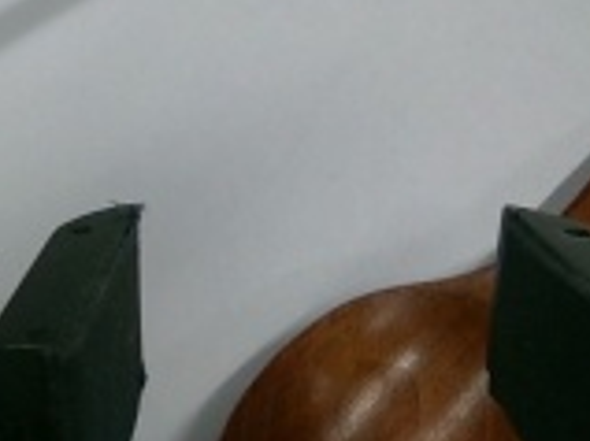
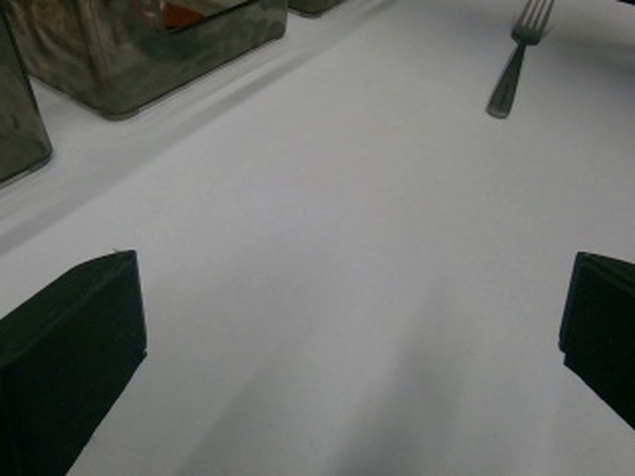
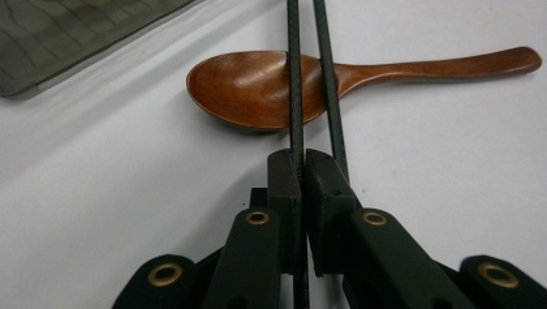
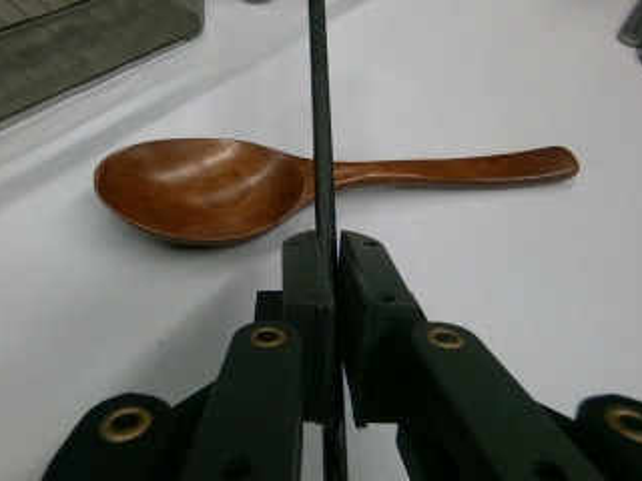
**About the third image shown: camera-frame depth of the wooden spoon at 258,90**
0.122 meters.

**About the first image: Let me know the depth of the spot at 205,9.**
0.186 meters.

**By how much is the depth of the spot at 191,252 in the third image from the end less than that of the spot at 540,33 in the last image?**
0.089 meters.

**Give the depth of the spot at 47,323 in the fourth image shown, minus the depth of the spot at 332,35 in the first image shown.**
-0.066 meters.

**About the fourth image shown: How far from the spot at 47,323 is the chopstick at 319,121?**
0.098 meters.

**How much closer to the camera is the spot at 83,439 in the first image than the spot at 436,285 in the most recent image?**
0.082 meters.

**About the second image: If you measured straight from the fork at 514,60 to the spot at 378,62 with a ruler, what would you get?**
0.108 meters.

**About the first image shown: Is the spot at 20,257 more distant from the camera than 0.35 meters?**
No.

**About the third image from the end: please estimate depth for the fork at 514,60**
0.315 meters.

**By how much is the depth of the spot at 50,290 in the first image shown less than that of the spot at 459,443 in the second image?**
0.051 meters.

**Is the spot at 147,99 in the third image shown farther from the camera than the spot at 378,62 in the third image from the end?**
No.

